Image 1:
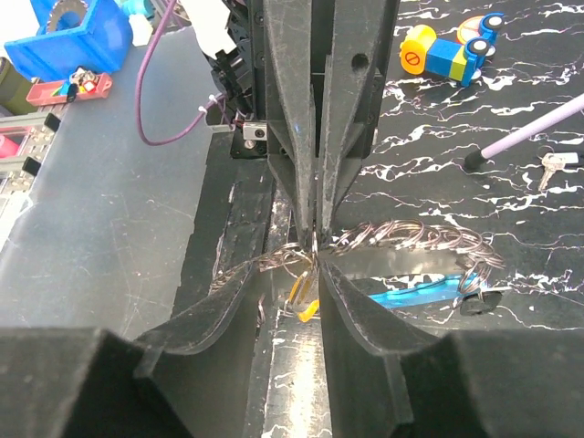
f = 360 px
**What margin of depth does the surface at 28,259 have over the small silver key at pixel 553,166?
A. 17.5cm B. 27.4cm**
A.

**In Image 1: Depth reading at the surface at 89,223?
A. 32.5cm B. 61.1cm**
B.

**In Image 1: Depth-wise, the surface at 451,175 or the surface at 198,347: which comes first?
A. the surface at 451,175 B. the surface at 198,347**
B.

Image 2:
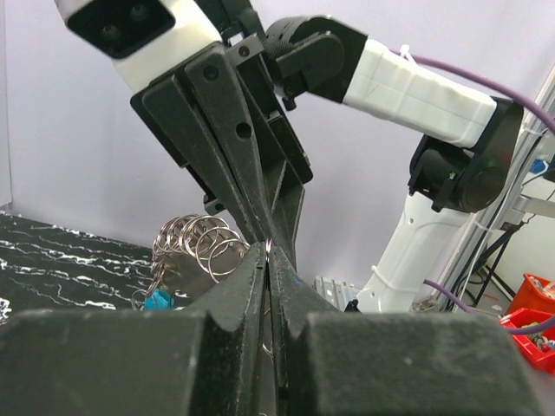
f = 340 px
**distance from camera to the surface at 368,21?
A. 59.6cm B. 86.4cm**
A.

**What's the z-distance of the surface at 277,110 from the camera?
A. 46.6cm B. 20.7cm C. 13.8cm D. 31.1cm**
B.

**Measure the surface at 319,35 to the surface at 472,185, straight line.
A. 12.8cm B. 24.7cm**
B.

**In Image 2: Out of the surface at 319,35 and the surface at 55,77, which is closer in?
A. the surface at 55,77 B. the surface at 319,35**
B.

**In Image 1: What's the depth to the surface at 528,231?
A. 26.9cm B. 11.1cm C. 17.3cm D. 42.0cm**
D.

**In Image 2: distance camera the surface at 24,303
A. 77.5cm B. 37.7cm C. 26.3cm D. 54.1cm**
D.

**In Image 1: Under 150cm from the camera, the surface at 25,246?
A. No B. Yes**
B.

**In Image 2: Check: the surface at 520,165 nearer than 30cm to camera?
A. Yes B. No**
B.

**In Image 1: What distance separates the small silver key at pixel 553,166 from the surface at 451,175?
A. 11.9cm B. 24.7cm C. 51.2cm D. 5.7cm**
A.

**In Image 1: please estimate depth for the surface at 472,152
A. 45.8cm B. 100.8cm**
A.

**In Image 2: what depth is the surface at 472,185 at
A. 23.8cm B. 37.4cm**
B.

